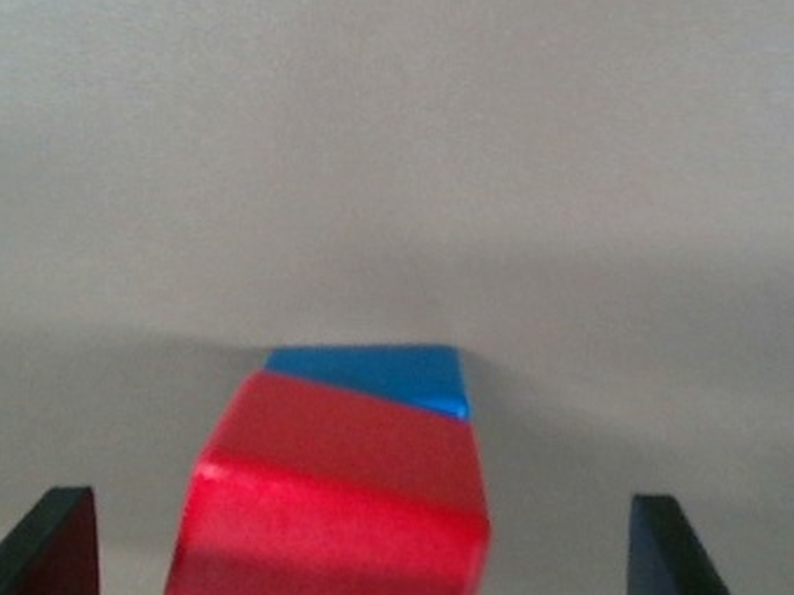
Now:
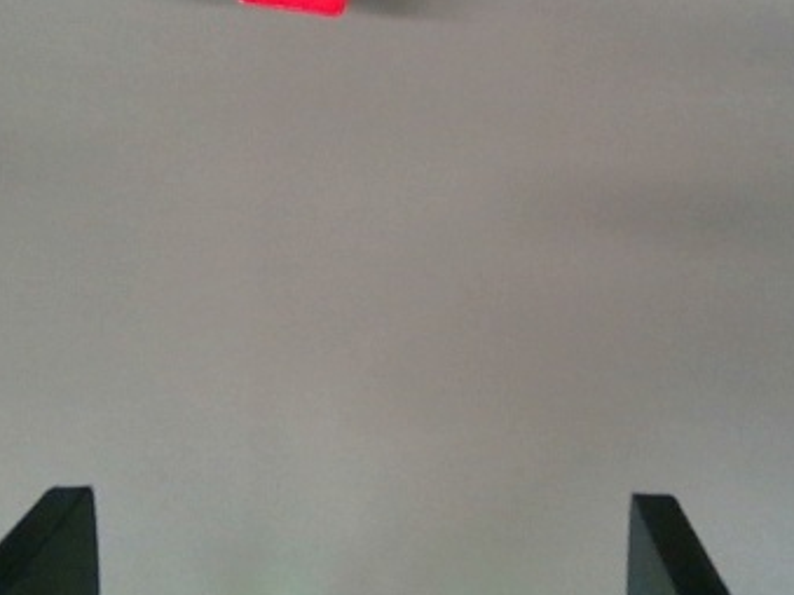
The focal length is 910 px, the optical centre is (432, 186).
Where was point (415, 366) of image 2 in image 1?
out of view
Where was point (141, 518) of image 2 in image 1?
out of view
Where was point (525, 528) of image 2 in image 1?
out of view
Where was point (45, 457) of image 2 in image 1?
out of view
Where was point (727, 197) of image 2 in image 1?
out of view
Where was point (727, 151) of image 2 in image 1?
out of view
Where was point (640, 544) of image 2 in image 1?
on the gripper
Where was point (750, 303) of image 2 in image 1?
out of view
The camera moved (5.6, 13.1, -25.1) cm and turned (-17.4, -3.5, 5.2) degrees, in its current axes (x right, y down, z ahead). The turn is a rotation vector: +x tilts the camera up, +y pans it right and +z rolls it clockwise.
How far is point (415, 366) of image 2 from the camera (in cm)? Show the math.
Match in image 1: out of view, so can't triangulate
Estimated depth: about 60.8 cm
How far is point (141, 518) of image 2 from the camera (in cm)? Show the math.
Match in image 1: out of view, so can't triangulate
Estimated depth: about 65.9 cm
